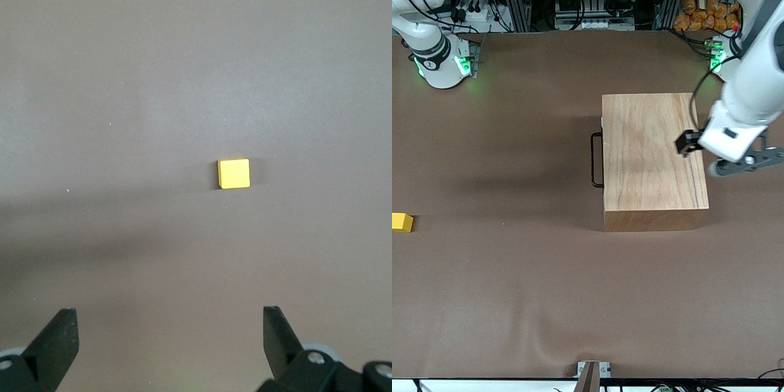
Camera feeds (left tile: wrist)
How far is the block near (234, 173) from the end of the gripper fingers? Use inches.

Approximately 16.3 in.

